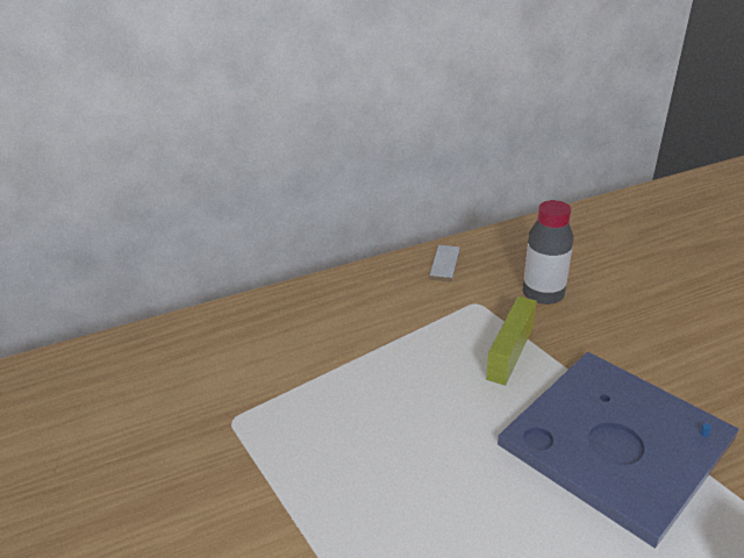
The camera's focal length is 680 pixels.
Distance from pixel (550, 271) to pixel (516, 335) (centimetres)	9.8
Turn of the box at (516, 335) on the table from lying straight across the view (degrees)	63
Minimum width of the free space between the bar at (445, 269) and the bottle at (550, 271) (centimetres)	7.4
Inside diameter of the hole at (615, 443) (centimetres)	4.2
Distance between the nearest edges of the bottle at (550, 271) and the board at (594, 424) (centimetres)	8.7
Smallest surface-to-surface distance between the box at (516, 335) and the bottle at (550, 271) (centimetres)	4.0
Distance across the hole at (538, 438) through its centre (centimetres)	2.3
